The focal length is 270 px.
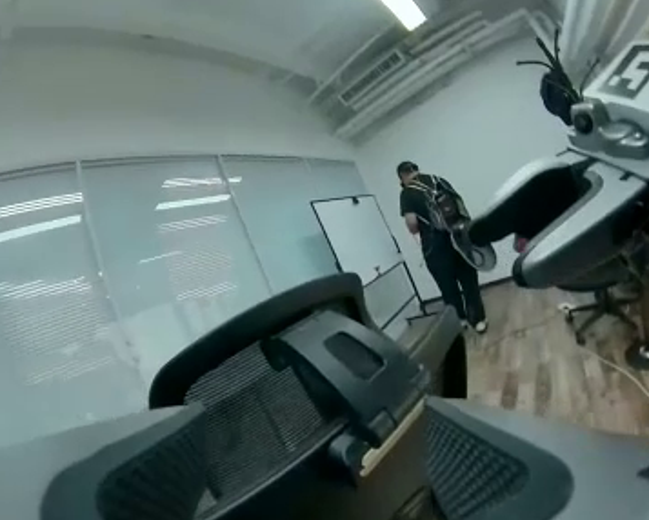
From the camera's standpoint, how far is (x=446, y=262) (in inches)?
90.76

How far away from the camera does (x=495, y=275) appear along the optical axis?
116.51 inches

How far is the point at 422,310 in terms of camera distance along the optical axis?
10.364 ft

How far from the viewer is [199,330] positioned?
153.8 centimetres
